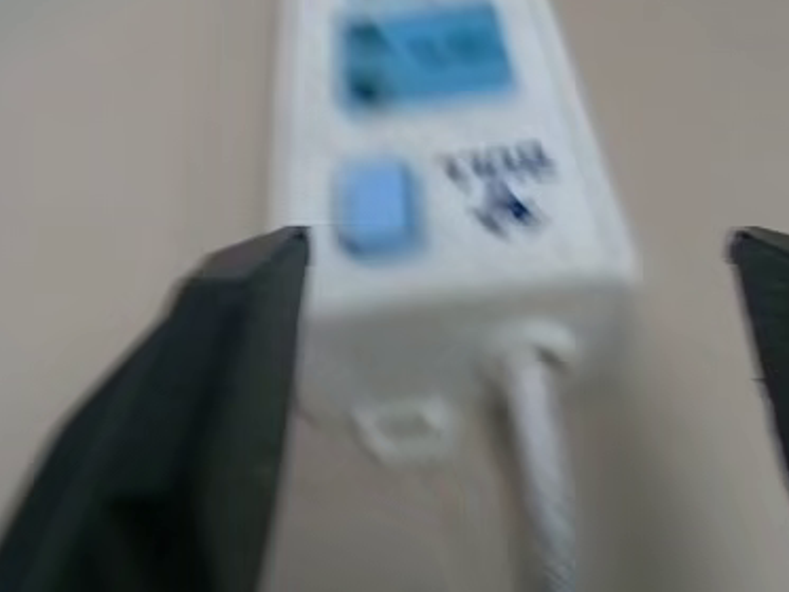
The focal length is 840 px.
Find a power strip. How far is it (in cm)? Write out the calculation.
Location: (436, 155)
Edge pixels: (272, 158), (584, 111)
Size in the image = sqrt((584 - 272)^2 + (158 - 111)^2) = 316 px
Physical size ≈ 5.6 cm
Distance = focal length * physical size / size in the image = 840 * 5.6 / 316 = 14.9 cm
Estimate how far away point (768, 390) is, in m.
0.10
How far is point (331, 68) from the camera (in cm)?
16.4
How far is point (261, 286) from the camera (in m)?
0.08
